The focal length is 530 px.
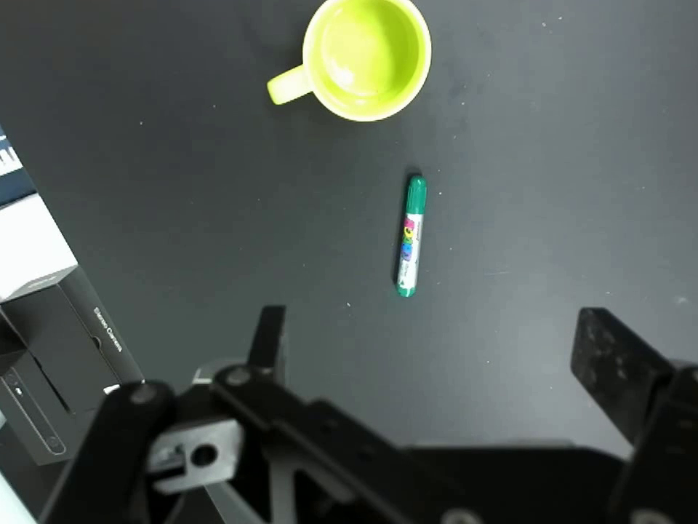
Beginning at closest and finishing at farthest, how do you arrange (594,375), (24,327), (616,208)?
(594,375)
(616,208)
(24,327)

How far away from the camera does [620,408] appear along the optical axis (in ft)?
0.449

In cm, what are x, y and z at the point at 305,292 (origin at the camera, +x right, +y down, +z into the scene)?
(-4.5, 3.1, 54.9)

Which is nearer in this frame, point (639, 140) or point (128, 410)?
point (128, 410)

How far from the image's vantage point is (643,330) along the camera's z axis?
0.560 m

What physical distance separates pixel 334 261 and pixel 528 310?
0.205 metres

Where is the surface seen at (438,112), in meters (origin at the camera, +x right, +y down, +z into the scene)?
(0.078, -0.131, 0.469)

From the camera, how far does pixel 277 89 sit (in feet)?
1.282

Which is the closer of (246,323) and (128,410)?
(128,410)

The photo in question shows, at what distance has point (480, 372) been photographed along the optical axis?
0.587m

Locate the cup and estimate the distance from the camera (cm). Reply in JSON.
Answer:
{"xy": [367, 62], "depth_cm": 44.6}

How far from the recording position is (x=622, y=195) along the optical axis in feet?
1.633

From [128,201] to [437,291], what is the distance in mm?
318

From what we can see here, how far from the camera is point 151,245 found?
1.739 ft

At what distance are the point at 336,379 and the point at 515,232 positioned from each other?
249mm

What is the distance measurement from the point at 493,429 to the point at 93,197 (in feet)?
1.640

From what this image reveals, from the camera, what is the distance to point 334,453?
0.280 feet

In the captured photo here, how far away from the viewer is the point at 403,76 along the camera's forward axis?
1.367 ft
